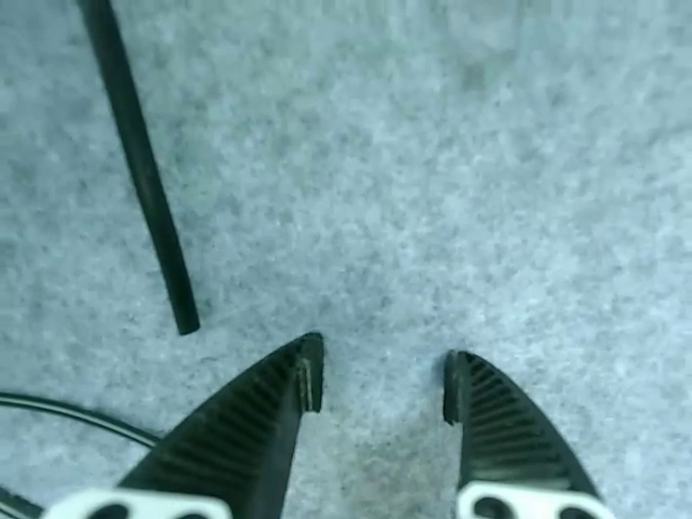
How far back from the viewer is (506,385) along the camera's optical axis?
106 millimetres

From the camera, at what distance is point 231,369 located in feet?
0.491

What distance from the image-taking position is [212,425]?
0.091 m

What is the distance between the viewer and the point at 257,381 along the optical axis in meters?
0.106

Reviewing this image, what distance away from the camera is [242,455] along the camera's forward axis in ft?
0.286

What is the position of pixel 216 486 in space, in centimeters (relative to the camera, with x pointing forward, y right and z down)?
(8.3, -2.4, 3.8)

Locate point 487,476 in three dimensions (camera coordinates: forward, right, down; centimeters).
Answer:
(8.3, 2.2, 3.7)

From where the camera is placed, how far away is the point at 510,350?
0.144 meters

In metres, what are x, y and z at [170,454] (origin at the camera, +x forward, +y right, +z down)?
(0.085, -0.033, 0.034)

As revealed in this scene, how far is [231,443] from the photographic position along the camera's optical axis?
89 millimetres

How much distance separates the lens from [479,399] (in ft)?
0.338

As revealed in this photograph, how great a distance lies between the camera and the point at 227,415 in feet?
0.309
